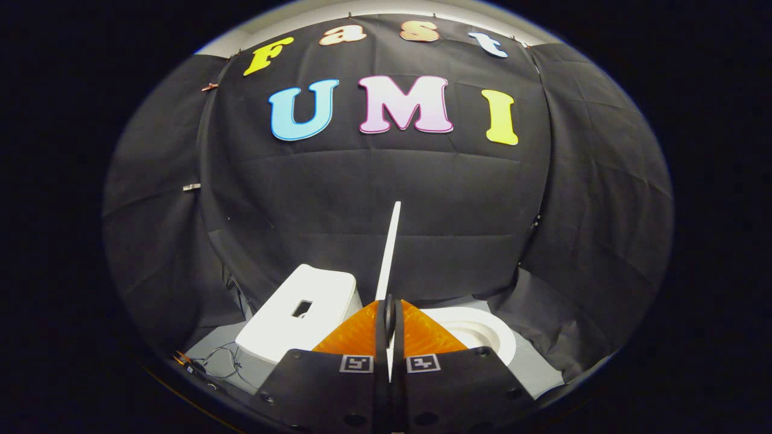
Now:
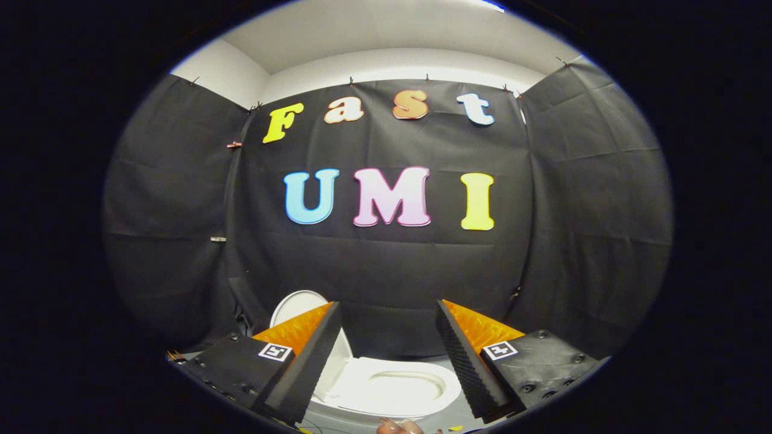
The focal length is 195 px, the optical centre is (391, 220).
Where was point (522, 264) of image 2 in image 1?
[544, 189]
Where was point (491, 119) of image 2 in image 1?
[504, 54]
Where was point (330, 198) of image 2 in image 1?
[328, 107]
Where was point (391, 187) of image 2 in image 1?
[405, 92]
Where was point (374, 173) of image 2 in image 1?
[383, 79]
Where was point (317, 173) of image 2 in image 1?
[311, 86]
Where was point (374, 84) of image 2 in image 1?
[376, 16]
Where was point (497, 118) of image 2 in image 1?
[510, 55]
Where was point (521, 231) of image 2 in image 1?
[542, 154]
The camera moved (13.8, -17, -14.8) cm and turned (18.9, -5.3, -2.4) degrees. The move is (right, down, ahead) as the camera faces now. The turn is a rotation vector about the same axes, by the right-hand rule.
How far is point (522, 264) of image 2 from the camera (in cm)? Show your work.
In image 1: (544, 189)
Lens distortion: too large to triangulate
Estimated depth ≈ 79.5 cm
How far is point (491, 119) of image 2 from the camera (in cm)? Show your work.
In image 1: (504, 54)
Lens distortion: too large to triangulate
Estimated depth ≈ 83.6 cm
